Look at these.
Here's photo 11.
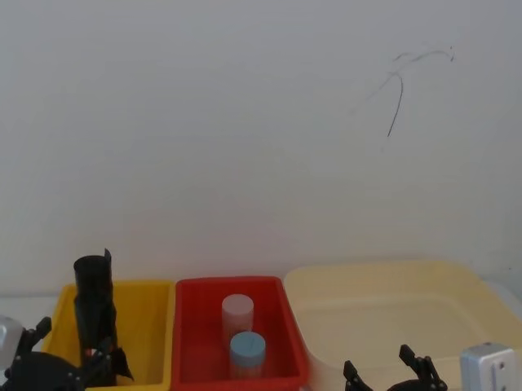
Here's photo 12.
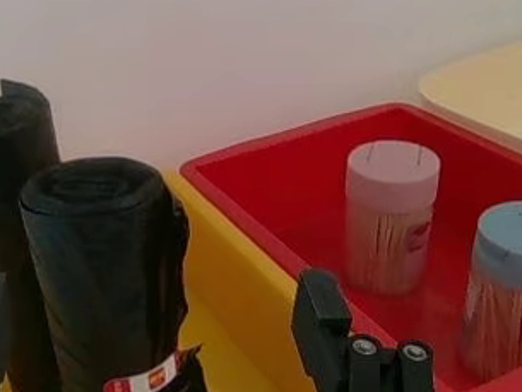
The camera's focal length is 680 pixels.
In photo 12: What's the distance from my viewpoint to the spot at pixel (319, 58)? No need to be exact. ~22 in.
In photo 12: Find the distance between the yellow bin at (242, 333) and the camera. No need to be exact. ~15 in.
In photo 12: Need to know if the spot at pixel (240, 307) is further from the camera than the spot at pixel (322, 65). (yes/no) No.
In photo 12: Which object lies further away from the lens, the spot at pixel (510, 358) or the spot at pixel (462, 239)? The spot at pixel (462, 239).
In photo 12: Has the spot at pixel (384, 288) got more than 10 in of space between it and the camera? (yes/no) Yes.
